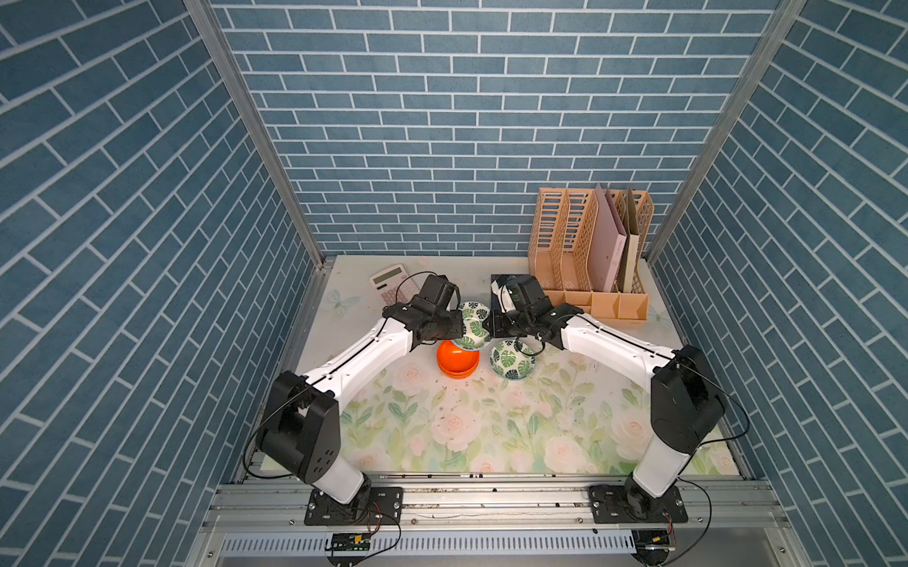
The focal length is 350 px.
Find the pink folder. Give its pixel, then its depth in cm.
(608, 236), 89.9 cm
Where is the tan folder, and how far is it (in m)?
(631, 263), 0.948 m
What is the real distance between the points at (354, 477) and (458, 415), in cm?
31.4
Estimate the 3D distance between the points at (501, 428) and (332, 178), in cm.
84.4
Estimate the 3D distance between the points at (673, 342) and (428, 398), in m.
0.742
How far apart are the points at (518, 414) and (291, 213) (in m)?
0.903
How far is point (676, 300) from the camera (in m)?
1.134
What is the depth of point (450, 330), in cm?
77.1
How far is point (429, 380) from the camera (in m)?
0.941
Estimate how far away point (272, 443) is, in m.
0.455
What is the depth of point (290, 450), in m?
0.447
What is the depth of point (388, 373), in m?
0.952
